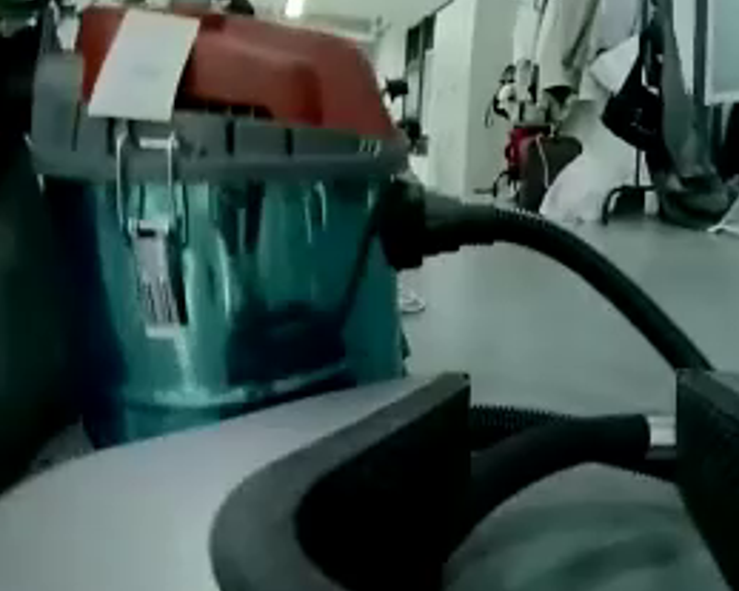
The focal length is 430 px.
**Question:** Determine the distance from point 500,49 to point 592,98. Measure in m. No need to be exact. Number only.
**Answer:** 1.4

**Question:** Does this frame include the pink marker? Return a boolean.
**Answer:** false

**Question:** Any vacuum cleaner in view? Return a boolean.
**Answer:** true

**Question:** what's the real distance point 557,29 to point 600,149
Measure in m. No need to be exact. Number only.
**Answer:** 0.7

